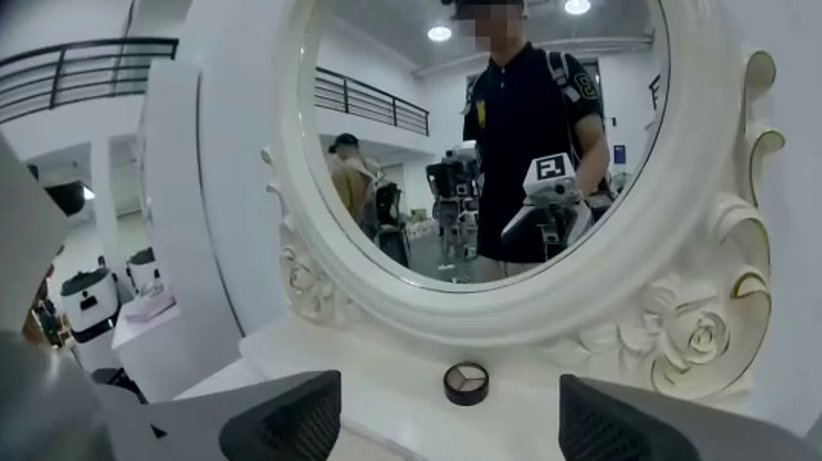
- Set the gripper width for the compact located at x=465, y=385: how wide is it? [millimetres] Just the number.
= 49
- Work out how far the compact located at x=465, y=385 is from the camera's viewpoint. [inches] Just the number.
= 9.5
